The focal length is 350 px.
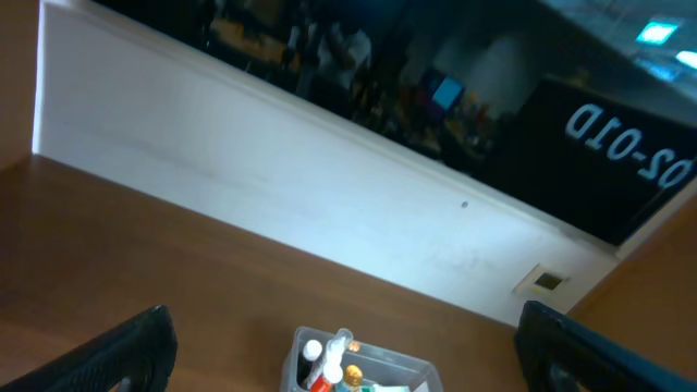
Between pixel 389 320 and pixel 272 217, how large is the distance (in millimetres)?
418

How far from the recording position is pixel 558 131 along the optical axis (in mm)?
907

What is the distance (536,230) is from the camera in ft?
3.346

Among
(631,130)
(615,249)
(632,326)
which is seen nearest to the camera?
(631,130)

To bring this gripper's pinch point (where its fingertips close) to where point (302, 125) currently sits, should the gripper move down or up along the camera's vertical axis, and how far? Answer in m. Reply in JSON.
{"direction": "up", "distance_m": 0.204}

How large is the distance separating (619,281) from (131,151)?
1.425m

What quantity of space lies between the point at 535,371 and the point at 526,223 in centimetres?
103.1

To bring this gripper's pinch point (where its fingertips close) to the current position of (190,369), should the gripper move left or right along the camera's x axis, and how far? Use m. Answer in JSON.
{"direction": "left", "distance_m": 0.276}

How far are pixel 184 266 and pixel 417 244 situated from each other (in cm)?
61.6

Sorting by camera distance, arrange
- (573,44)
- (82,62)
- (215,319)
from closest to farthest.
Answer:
(215,319)
(82,62)
(573,44)

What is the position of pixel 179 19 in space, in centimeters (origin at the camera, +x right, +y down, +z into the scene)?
(-36.5, -38.2, 75.1)

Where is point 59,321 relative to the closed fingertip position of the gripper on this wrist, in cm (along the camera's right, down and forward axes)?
(-47.7, 17.2, 48.1)

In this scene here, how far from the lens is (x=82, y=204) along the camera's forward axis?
0.792m

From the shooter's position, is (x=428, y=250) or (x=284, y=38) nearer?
(x=284, y=38)

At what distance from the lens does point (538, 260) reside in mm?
1074

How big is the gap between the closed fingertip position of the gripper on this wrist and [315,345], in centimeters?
58.0

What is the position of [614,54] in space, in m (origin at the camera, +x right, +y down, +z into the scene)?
(0.624, -0.334, 0.823)

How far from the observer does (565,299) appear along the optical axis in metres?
1.157

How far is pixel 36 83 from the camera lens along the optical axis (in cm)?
77.1

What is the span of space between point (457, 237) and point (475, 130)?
0.316 m

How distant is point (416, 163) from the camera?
0.908 meters

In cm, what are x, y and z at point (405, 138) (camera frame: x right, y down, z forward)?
(14.2, -14.8, 89.7)

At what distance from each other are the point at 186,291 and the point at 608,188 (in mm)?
1124

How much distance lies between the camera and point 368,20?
0.769 meters

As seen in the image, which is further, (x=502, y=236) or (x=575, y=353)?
(x=502, y=236)

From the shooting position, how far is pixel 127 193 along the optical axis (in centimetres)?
88.7

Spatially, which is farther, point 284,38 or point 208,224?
point 208,224
